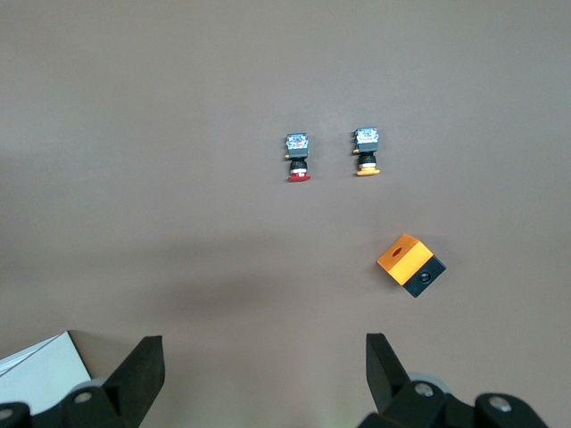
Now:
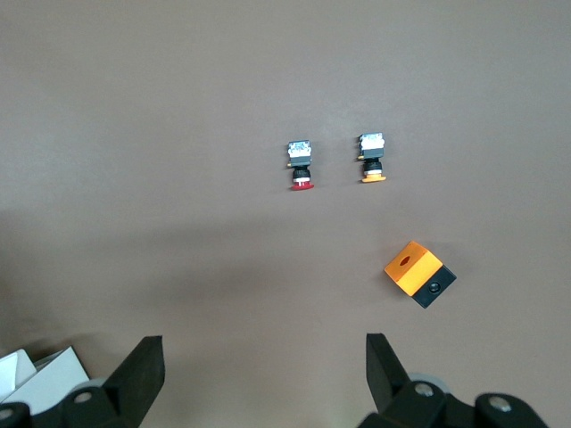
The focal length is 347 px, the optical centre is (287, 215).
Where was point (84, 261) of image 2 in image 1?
[83, 247]
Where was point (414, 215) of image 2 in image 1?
[406, 208]
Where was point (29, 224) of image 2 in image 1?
[31, 209]
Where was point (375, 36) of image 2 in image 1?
[371, 36]
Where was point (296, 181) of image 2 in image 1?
[293, 172]
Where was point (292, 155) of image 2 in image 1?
[290, 147]
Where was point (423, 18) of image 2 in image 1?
[417, 20]
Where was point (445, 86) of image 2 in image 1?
[437, 86]
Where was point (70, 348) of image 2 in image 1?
[65, 333]
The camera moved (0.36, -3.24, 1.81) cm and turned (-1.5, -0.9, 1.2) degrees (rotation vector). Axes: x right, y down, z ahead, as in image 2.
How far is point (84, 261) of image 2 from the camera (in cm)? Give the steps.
In image 1: (83, 247)
Lens distortion: small
With the camera's turn undone = (83, 247) rotated by (1.5, 0.9, -1.2) degrees = (91, 242)
Parallax in y = 242 - 261 = -19 px
Pixels from centre = 242 - 215 = 27 px
Depth = (focal length * move down - pixels from centre * move ahead) / parallax = (347 * (-3.24) - 27 * 1.81) / (-19) = (-1124.28 - 48.87) / (-19) = -1173.15 / (-19) = 61.7 cm
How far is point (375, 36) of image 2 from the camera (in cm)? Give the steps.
In image 1: (371, 36)
Lens distortion: small
With the camera's turn undone = (371, 36) rotated by (1.5, 0.9, -1.2) degrees = (374, 22)
Parallax in y = 22 - 36 = -14 px
Pixels from centre = 22 - 215 = -193 px
Depth = (focal length * move down - pixels from centre * move ahead) / parallax = (347 * (-3.24) - (-193) * 1.81) / (-14) = (-1124.28 - (-349.33)) / (-14) = -774.95 / (-14) = 55.4 cm
